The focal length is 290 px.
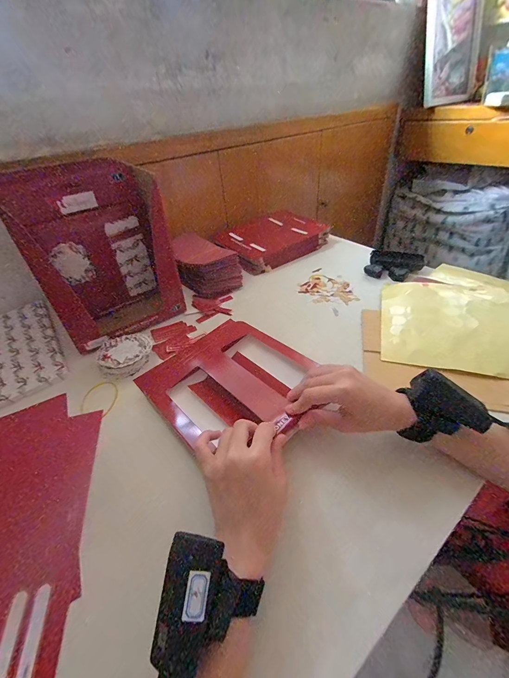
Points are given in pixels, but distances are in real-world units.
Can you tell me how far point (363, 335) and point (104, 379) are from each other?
16.78 inches

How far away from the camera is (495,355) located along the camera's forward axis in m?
0.419

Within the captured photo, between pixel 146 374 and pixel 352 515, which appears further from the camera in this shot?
pixel 146 374

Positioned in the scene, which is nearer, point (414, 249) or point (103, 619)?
point (103, 619)

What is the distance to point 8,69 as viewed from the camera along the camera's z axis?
1.547ft

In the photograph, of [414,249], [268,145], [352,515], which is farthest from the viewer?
[414,249]

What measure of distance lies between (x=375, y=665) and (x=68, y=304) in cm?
59.9

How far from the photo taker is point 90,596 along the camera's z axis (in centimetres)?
25.7

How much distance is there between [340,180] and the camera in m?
1.298

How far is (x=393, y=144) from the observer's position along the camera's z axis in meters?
1.170

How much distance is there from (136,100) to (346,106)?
80.2 cm

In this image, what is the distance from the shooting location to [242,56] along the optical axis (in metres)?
0.679

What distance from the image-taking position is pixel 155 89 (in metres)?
0.610

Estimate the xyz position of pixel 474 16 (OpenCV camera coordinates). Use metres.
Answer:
(0.866, -1.269, 1.129)

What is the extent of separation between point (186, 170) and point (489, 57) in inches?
51.53

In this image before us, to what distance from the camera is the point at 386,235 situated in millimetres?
1397

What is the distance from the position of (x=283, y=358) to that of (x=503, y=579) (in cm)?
32.0

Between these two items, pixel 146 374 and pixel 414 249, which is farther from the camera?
pixel 414 249

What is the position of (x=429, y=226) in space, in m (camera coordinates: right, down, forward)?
(0.767, -0.494, 1.263)

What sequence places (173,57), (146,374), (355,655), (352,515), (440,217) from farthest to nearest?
(440,217), (173,57), (146,374), (352,515), (355,655)

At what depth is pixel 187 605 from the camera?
177 mm

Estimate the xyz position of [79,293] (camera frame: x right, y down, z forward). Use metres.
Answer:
(-0.299, -0.078, 0.493)

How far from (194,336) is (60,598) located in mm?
351
